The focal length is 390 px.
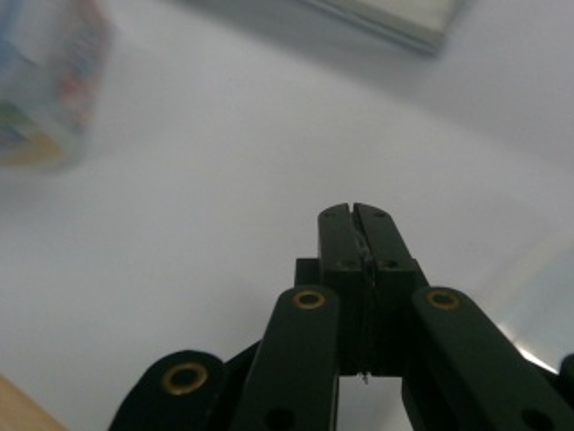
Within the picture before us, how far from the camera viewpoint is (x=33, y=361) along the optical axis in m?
0.17

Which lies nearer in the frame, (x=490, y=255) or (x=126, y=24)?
(x=490, y=255)

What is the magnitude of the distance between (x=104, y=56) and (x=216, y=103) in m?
0.08

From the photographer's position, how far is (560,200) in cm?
17.5

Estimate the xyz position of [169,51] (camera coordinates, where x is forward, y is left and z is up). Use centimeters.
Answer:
(24.0, 7.0, 9.9)

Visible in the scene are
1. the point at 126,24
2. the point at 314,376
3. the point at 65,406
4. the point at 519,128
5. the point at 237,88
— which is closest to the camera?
the point at 314,376

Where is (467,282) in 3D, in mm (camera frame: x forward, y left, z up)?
(163, -78, -29)

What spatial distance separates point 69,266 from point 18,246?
1.14 inches

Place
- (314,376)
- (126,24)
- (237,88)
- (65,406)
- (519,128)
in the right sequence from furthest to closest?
(126,24) > (237,88) > (519,128) > (65,406) > (314,376)

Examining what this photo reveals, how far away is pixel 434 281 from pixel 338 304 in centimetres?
10.8

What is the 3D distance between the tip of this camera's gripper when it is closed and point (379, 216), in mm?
12

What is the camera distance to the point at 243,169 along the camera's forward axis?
0.20 m

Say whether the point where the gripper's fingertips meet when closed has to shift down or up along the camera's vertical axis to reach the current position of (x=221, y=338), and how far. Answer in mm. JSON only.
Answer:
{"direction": "down", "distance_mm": 43}

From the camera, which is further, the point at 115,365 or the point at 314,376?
the point at 115,365

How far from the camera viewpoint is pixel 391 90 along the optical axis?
8.36 inches

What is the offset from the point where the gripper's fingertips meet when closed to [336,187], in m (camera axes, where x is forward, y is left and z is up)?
(0.079, -0.006, 0.022)

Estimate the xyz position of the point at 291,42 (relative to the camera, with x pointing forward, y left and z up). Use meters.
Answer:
(0.234, -0.003, 0.104)

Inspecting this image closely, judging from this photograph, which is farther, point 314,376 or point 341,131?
point 341,131

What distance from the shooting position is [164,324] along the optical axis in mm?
171

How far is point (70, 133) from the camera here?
0.20 m

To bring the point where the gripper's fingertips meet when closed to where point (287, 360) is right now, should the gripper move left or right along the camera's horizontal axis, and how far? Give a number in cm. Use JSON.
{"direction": "left", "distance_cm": 1.8}

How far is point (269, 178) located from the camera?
19.6cm

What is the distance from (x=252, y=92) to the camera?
0.724 feet

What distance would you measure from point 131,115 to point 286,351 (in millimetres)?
197

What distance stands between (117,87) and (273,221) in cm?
12.8

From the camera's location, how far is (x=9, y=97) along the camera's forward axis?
0.501 feet

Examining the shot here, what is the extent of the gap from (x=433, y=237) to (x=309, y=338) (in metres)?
0.13
